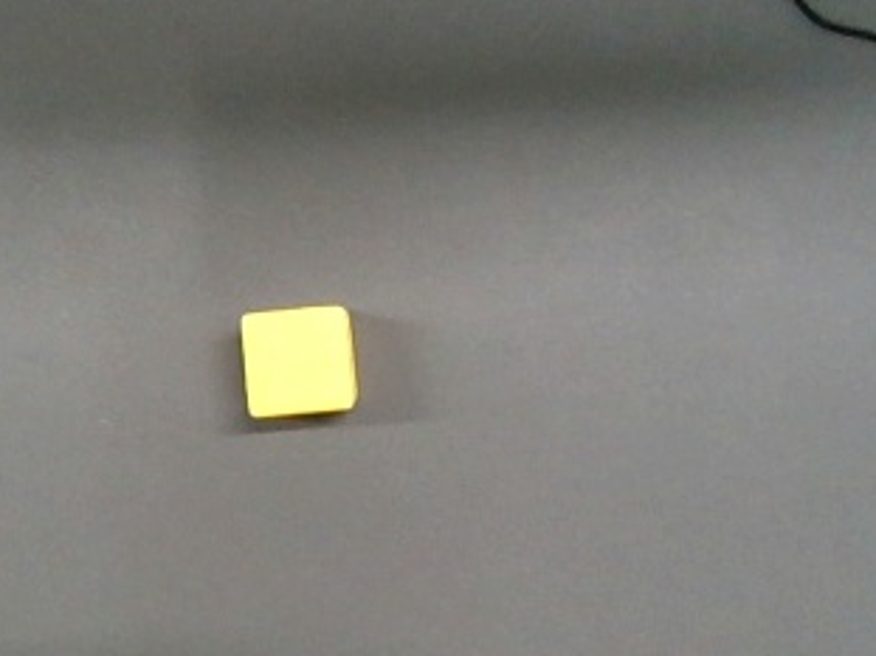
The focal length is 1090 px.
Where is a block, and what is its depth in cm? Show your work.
Pixel: (297, 350)
Edges: (246, 366), (353, 357)
Size in pixels = √((353 - 246)² + (366 - 357)²) = 107 px
Real size ≈ 5.1 cm
Depth = focal length × real size / size in pixels = 1090 × 5.1 / 107 = 52.0 cm
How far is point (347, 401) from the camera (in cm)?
51.9
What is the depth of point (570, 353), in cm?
55.7
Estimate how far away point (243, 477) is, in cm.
56.9
